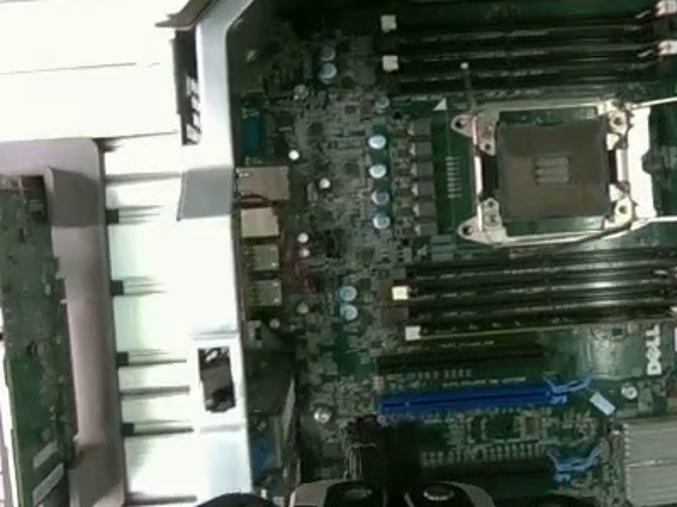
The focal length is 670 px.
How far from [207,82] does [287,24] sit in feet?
0.481

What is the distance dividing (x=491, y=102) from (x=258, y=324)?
0.166 m

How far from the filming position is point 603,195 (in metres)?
0.347

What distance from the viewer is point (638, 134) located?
1.112 ft

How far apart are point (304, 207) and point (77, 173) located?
12.1 centimetres

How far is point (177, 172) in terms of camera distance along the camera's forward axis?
36.4 cm

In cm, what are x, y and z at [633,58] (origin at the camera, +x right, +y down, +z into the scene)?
(15.4, -10.2, 34.4)

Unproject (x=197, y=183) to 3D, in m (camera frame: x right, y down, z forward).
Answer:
(-0.044, -0.022, 0.210)

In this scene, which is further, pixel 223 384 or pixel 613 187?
pixel 613 187

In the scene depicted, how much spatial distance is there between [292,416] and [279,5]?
20.0 cm

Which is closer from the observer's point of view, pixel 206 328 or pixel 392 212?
pixel 206 328

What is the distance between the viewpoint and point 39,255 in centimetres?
31.8

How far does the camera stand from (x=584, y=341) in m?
0.353

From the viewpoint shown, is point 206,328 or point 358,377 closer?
point 206,328

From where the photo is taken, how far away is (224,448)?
203 millimetres

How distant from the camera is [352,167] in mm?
348

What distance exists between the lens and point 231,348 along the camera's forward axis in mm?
203
